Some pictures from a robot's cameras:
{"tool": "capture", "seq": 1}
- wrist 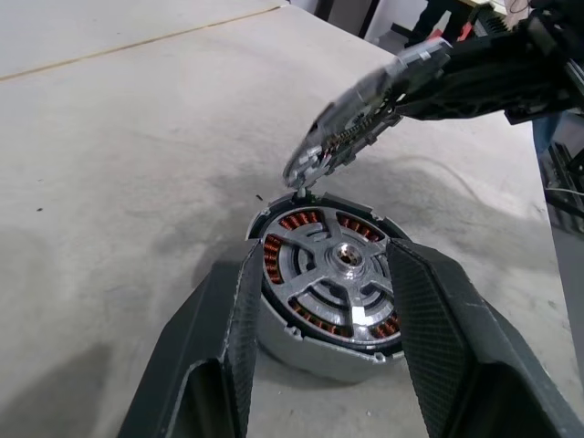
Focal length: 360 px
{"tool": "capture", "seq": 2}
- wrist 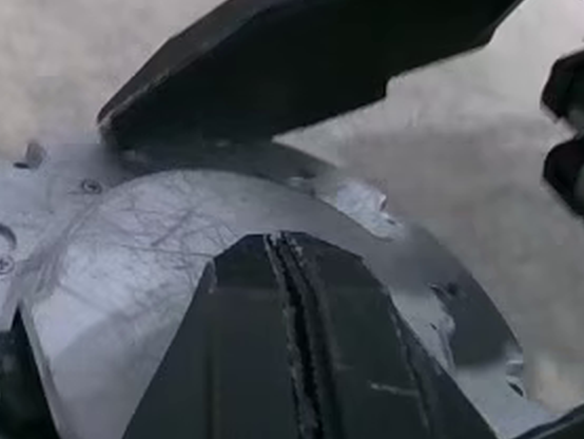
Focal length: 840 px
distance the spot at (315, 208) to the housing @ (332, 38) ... 31mm
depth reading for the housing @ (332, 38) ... 138mm
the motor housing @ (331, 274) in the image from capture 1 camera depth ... 142mm
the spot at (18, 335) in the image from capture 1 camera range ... 119mm
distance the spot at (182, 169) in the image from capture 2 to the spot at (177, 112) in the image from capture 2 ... 10mm
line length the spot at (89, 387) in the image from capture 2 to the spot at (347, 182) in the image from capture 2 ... 59mm
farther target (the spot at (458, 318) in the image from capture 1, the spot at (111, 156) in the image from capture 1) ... The spot at (111, 156) in the image from capture 1
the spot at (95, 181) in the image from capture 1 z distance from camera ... 177mm
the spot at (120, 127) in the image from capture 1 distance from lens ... 214mm
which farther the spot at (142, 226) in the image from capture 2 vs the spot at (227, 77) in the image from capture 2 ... The spot at (227, 77) in the image from capture 2
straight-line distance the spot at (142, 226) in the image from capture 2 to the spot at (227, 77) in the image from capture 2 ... 34mm
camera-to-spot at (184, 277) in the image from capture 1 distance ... 154mm
